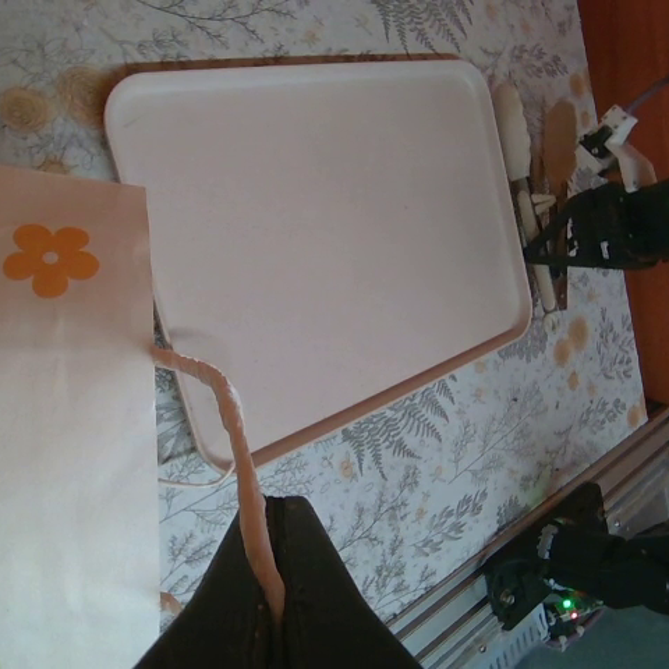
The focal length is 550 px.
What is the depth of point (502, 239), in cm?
53.7
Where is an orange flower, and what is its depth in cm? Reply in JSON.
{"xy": [50, 257], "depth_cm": 14.4}
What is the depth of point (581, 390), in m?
0.610
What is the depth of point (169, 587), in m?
0.350
